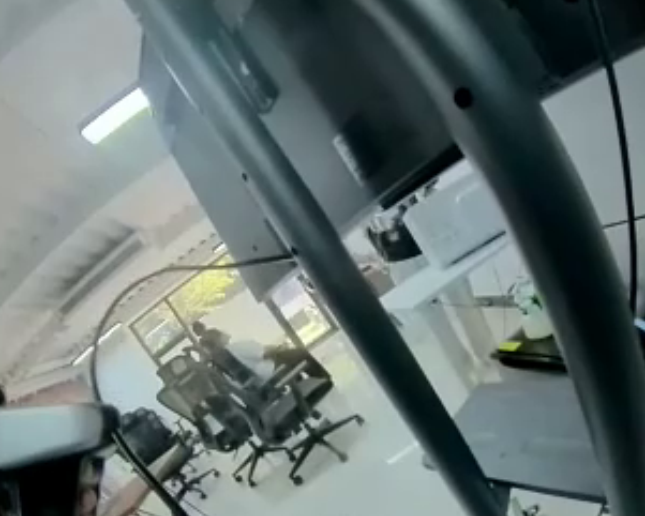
(1) Need depth of the point at (320, 472) from the camera.
Solution: 180.2 centimeters.
(2) How much farther than the point at (566, 191) is the point at (489, 504) from the camera?
Solution: 15.0 centimeters.
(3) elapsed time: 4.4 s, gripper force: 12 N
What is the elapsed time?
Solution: The elapsed time is 4.4 s.
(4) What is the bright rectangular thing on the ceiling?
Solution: It is a ceiling light.
(5) Depth estimate for the spot at (534, 174), please.
Solution: 15.3 centimeters.
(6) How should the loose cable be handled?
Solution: Gently, without pulling or snagging it.
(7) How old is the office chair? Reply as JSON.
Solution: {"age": null, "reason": "can't tell from the photo"}
